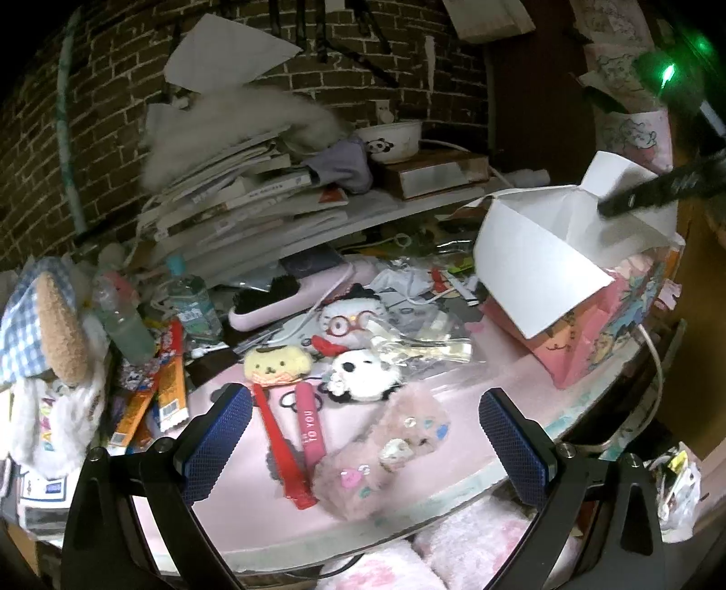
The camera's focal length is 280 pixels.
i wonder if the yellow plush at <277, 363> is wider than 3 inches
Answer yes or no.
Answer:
No
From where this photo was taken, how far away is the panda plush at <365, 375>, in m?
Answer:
Approximately 0.218 meters.
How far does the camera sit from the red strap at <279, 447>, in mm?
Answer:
Looks like 186 millimeters.
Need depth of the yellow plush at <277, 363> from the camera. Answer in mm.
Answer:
239 millimeters, roughly.
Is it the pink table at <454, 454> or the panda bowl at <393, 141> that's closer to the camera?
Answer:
Looks like the pink table.
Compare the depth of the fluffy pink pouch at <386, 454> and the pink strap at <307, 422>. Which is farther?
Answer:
It's the pink strap.
